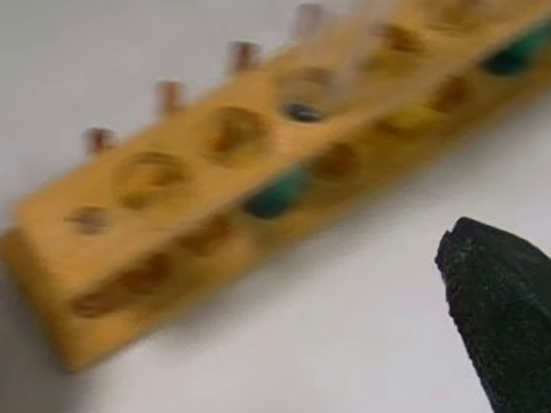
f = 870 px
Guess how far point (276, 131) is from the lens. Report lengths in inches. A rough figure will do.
11 in

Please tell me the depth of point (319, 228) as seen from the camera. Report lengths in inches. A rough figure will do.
15 in

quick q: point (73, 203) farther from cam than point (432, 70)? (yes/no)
No

